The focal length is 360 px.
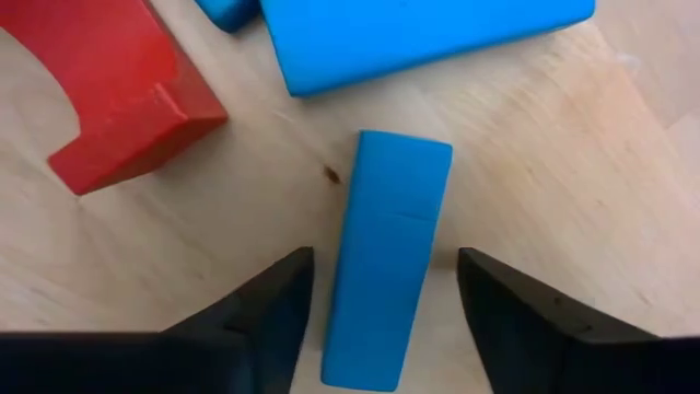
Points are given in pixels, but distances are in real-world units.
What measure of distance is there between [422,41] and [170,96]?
5.7cm

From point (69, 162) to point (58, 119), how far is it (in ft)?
0.121

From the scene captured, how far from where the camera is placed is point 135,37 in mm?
78

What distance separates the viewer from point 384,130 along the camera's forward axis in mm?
102

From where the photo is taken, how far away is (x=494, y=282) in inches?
3.19

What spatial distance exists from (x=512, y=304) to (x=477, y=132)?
5.1 centimetres

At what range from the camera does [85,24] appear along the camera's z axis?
0.243ft

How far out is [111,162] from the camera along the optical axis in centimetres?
7.0

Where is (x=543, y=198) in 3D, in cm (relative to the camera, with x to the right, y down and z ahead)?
(6.0, 0.0, 11.0)

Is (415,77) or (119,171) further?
(415,77)

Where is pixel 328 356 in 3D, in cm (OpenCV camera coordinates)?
(-0.7, 4.6, 10.3)

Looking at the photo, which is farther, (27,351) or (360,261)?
(360,261)

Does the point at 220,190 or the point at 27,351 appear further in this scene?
the point at 220,190

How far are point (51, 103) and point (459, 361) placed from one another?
5.80 inches

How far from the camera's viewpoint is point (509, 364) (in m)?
0.076

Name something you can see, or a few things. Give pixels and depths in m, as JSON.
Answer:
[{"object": "red arch", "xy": [115, 93], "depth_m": 0.079}, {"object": "bigger blue block", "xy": [421, 33], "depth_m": 0.082}, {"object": "small blue bar", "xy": [389, 257], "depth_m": 0.096}]

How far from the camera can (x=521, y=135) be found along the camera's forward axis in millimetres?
105

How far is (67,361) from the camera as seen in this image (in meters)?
0.036
